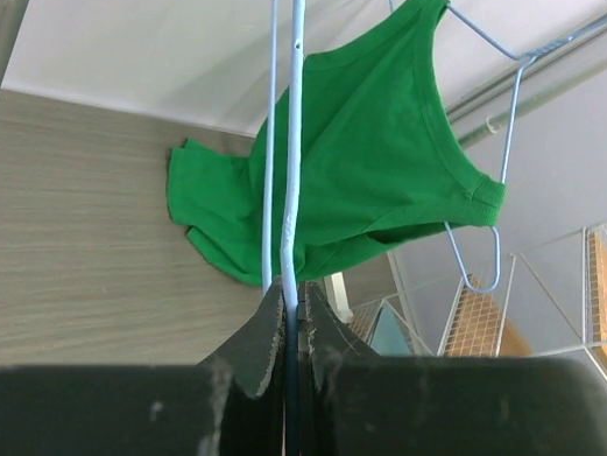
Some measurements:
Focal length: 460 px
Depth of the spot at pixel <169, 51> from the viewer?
~59.8 centimetres
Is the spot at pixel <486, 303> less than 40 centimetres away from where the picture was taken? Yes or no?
No
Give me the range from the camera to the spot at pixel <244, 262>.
~68.9 centimetres
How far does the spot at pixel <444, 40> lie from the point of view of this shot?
~71.5 centimetres
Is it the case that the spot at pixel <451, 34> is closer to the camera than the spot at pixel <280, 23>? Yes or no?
No
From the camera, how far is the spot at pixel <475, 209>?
~44.4 centimetres
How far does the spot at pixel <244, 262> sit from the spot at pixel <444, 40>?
~46.8 centimetres
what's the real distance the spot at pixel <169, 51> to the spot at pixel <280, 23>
~15.0 centimetres
